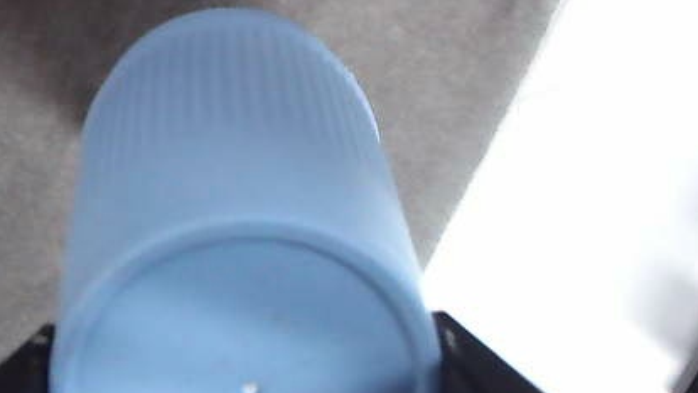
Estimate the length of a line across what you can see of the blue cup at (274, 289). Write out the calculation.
True size ≈ 5.1 cm
Edge pixels: (66, 263), (424, 308)
Size in the image = √((424 − 66)² + (308 − 263)²) = 361 px
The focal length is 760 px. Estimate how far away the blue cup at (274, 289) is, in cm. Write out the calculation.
Depth = focal length × true size / size in the image = 760 × 5.1 / 361 = 10.7 cm
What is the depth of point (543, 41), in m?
0.291
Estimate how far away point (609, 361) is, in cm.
32.0
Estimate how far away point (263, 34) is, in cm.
14.6
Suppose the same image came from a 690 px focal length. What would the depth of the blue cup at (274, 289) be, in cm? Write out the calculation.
Depth = focal length × true size / size in the image = 690 × 5.1 / 361 = 9.7 cm
